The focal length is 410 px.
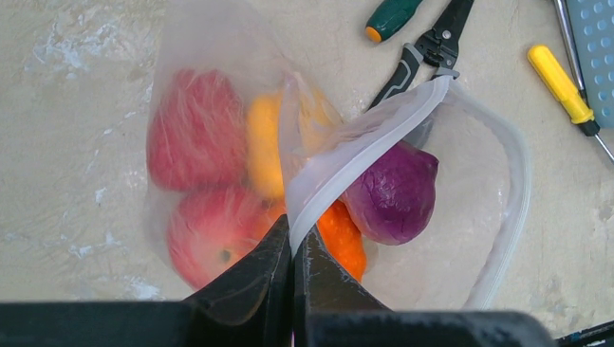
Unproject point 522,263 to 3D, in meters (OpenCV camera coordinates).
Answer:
(0.202, 0.084, 0.380)

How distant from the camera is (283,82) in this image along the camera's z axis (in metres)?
0.337

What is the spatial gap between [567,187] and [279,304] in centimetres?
39.7

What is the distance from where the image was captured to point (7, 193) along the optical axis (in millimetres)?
333

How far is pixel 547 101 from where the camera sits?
1.221ft

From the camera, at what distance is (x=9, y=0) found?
0.325 metres

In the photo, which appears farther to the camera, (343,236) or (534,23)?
(534,23)

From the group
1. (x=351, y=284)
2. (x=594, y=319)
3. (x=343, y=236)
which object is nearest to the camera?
(x=351, y=284)

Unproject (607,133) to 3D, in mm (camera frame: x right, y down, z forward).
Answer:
(289, -39, 380)

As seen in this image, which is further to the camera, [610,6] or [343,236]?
[610,6]

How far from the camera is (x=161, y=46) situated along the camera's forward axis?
0.337 metres

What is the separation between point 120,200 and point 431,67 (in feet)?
0.951

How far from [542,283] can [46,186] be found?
0.446 m

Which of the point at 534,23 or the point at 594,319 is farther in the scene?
the point at 594,319

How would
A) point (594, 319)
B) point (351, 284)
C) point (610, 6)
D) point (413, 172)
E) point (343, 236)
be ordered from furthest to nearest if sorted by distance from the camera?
point (594, 319)
point (610, 6)
point (343, 236)
point (413, 172)
point (351, 284)

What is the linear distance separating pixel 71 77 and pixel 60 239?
0.434 ft

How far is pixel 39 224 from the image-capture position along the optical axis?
0.337 metres

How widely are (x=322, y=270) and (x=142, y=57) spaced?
0.304 meters

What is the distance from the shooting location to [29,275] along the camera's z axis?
339mm

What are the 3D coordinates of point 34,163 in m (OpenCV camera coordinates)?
(-0.220, -0.008, 0.334)

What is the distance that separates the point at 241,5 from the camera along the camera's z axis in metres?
0.341

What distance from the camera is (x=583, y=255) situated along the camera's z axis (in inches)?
15.18

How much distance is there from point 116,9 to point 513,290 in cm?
43.0
